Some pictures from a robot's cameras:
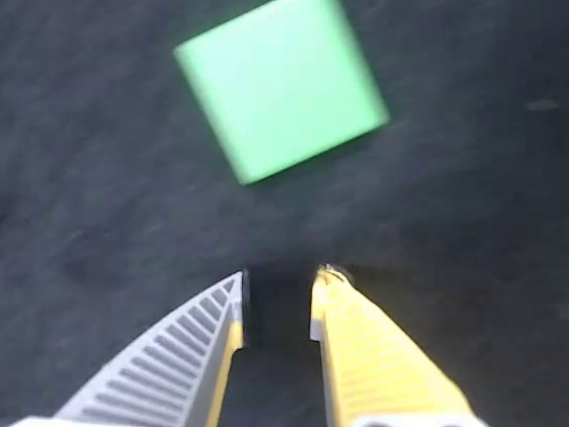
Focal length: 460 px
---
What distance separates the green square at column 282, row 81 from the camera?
Somewhere near 0.104m.
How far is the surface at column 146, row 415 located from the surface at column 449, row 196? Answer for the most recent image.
I'd say 0.090m.
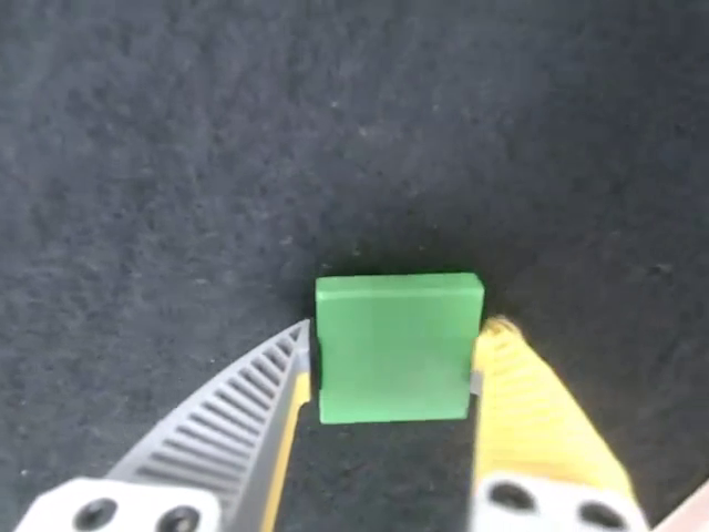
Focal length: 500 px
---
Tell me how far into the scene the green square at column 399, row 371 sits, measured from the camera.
Approximately 0.112m.
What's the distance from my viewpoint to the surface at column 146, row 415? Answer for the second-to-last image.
About 0.078m.
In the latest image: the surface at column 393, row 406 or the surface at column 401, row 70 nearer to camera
The surface at column 401, row 70 is closest.
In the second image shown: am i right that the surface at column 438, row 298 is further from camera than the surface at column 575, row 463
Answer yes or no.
Yes
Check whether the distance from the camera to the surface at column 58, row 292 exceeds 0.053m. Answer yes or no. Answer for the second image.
Yes
